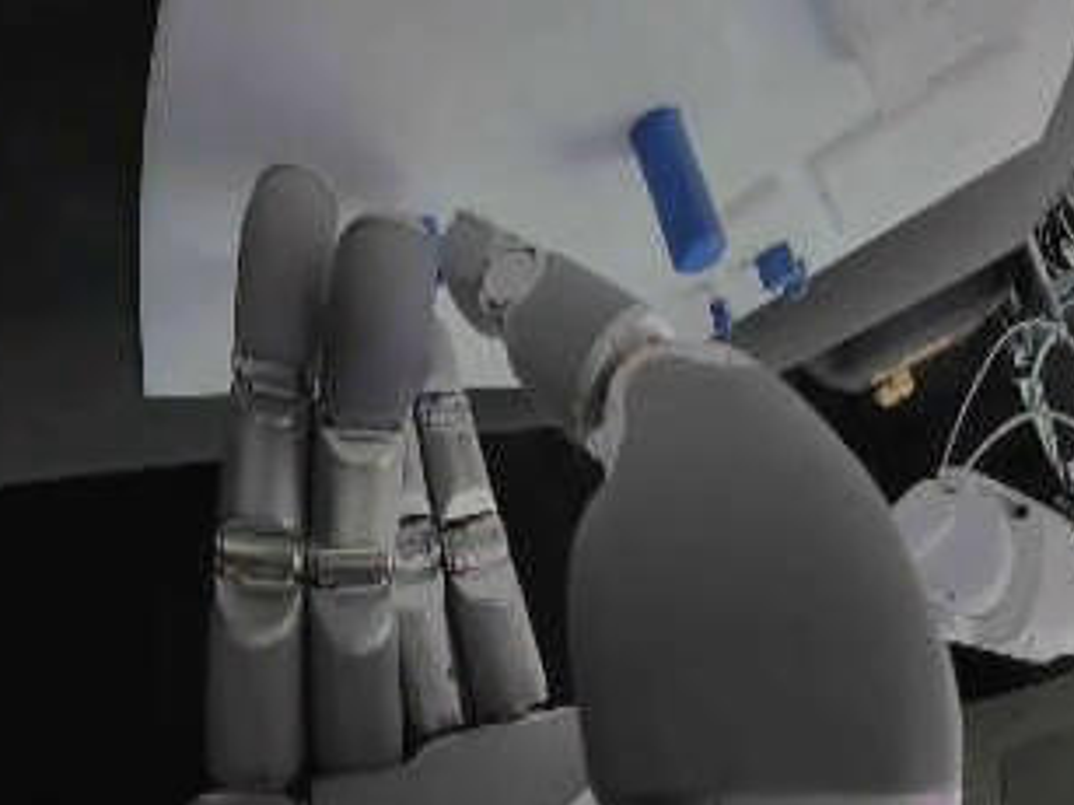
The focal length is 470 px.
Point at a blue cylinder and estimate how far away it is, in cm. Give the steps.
Position in the image: (676, 183)
Edges: (652, 115), (705, 267)
Size in the image = √((705 - 652)² + (267 - 115)²) = 161 px
Actual size ≈ 4.1 cm
Depth = focal length · actual size / size in the image = 470 · 4.1 / 161 = 12.0 cm
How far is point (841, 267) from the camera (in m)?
0.342
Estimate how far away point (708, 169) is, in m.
0.172
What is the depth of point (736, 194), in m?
0.192
